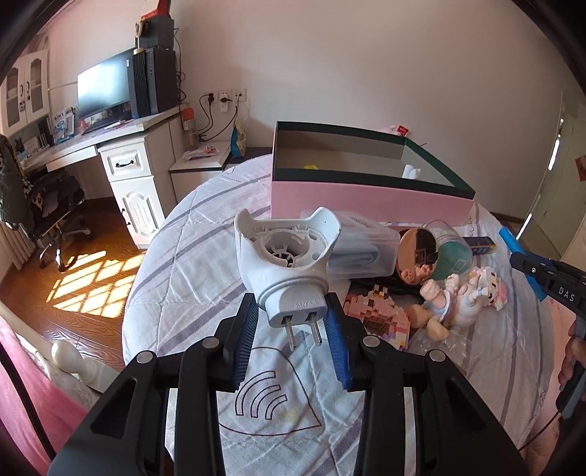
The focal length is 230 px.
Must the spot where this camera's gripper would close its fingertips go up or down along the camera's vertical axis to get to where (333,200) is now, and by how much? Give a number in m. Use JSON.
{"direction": "up", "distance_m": 0.078}

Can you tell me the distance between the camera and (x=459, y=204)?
23.8cm

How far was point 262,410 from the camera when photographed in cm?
10.3

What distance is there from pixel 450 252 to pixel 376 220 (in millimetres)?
104

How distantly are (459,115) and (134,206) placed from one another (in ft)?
7.272

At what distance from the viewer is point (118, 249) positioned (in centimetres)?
114.2

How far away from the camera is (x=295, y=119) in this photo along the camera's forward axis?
122.8 centimetres

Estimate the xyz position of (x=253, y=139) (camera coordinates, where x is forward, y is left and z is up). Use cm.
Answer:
(130.1, 21.5, 63.5)

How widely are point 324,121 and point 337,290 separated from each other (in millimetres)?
1346

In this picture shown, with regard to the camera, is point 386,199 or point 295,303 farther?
point 386,199

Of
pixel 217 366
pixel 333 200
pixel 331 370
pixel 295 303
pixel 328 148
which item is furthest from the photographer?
pixel 328 148

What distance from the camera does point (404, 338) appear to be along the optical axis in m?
0.122

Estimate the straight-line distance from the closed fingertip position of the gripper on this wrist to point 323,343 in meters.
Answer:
0.042

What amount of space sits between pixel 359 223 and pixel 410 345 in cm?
9.8

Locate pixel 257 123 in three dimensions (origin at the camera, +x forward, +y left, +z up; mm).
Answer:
(1233, 189, 719)

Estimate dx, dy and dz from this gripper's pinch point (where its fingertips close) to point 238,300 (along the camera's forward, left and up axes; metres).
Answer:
(0.031, 0.036, -0.009)

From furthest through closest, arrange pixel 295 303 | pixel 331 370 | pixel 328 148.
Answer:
pixel 328 148
pixel 331 370
pixel 295 303

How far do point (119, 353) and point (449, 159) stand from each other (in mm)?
2421

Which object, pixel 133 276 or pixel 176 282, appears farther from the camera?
pixel 133 276

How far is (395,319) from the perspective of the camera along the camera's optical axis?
0.434ft

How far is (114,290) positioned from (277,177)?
47.25 inches

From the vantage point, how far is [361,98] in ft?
3.724

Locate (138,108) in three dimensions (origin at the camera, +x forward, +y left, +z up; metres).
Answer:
(0.794, 0.750, 0.665)

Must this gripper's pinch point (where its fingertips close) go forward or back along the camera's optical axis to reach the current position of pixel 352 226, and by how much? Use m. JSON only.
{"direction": "forward", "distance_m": 0.026}

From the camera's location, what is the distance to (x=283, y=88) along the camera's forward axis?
3.590 ft

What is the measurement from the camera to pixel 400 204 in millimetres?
238

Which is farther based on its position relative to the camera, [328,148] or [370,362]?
[328,148]
